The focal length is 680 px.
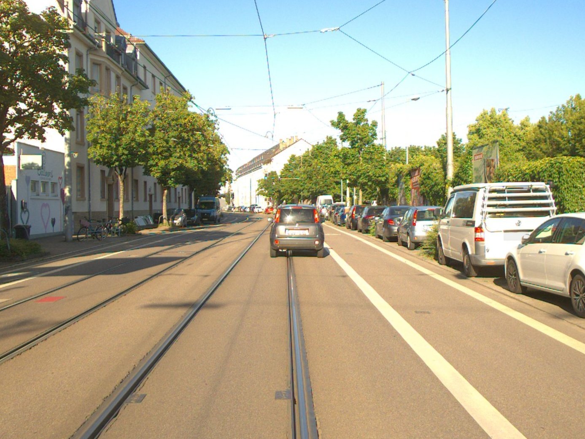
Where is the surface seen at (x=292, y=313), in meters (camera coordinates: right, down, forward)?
(0.01, 1.28, 9.75)

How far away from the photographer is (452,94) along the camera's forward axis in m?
31.2

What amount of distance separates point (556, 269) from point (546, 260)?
0.31 meters

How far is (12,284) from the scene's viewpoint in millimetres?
14604

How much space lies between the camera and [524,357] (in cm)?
725

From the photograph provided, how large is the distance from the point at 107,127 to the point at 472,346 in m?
31.8

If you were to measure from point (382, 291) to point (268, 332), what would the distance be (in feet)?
14.9

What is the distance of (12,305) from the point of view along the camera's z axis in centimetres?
1117

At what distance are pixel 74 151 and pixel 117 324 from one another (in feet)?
104

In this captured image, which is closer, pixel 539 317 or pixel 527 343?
pixel 527 343

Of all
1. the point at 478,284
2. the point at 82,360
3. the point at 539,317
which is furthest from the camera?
the point at 478,284

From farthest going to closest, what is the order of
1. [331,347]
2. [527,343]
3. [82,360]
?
1. [527,343]
2. [331,347]
3. [82,360]

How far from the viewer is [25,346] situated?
7.81 metres

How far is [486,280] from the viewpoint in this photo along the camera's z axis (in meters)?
14.3

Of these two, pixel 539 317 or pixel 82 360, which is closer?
pixel 82 360

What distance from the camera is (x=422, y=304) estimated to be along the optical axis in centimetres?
1096

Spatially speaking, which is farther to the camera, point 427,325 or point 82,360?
point 427,325

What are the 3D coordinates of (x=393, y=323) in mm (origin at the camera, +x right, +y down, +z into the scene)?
(1341, 1320, 9055)

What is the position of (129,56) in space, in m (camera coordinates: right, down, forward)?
(-12.85, -12.21, 53.64)

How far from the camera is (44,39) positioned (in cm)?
2213

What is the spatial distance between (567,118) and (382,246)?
4063 centimetres

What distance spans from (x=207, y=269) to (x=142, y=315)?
7033 mm

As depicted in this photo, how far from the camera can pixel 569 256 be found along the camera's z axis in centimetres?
1032
